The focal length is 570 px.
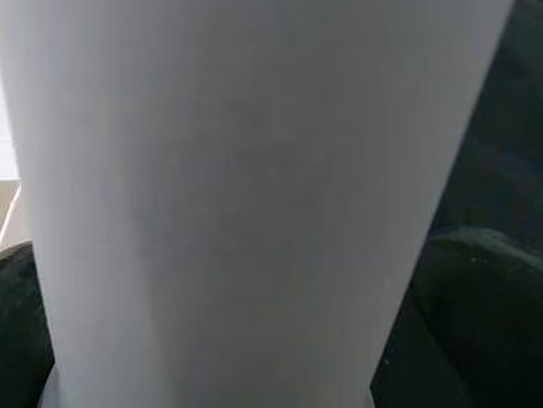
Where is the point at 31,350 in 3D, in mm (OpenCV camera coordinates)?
(-29, 18, 67)

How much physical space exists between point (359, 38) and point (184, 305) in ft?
0.09

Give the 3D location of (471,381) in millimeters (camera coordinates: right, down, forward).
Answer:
(27, 24, 81)

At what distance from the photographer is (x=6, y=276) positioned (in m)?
0.07

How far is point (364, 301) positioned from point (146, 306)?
0.02 metres

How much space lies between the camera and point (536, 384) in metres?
0.07

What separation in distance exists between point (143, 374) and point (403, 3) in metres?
0.04

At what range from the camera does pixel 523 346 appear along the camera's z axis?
7.3 centimetres

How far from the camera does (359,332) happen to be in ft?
0.19

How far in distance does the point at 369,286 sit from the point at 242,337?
13 mm

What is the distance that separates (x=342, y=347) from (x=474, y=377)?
3.2 cm

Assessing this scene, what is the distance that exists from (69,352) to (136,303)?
13 mm

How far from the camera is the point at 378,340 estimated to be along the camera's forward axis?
6.2 cm

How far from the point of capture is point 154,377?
54 millimetres

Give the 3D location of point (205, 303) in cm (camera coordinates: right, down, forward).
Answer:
(-0.6, 0.9, 5.1)

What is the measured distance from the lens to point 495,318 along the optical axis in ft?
0.25

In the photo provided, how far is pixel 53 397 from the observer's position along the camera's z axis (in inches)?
2.66

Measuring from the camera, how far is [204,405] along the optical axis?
5.5 centimetres
